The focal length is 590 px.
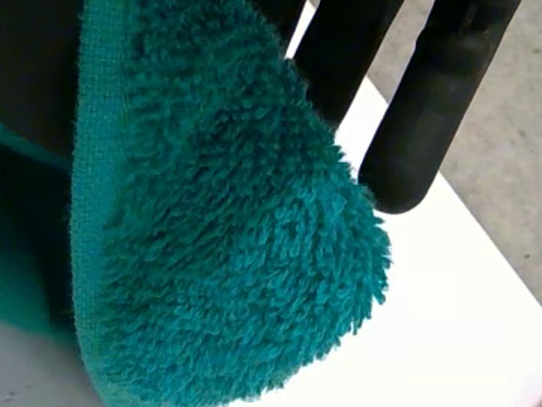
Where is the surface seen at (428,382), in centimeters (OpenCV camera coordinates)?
(8.0, 9.2, 31.4)

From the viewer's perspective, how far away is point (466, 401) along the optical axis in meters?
0.335

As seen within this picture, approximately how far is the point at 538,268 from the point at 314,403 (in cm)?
46.7

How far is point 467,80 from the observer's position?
12.8 cm

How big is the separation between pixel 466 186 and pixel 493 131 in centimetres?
6.2

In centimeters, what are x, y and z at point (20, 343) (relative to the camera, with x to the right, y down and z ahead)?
(-6.5, 3.7, 14.9)

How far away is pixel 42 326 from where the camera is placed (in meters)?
0.155

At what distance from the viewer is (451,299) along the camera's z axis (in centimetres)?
41.5

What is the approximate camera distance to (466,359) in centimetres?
37.1

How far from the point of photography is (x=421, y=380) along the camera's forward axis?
308 millimetres

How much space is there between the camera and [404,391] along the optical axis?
0.949 ft

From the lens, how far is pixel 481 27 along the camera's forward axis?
125mm

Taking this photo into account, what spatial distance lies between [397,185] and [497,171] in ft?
1.739

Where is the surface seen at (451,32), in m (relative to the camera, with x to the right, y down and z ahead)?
(0.037, -0.035, 0.126)

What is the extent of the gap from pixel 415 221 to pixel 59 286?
1.124 feet

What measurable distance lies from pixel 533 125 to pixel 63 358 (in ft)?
1.815

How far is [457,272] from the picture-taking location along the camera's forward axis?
18.31 inches

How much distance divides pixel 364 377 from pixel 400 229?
0.172m
